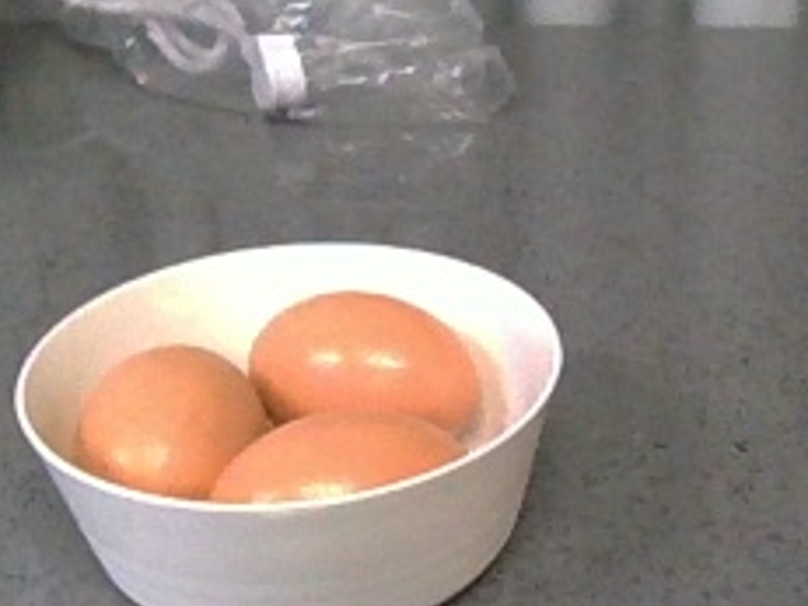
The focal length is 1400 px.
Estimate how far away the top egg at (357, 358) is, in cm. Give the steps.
Actual size ≈ 5.4 cm
Opposite edges: (254, 348), (477, 370)
Size in the image = √((477 - 254)² + (370 - 348)²) = 224 px
Distance = focal length × actual size / size in the image = 1400 × 5.4 / 224 = 33.8 cm
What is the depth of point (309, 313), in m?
0.34
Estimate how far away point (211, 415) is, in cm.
30.2
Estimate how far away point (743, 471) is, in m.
0.35
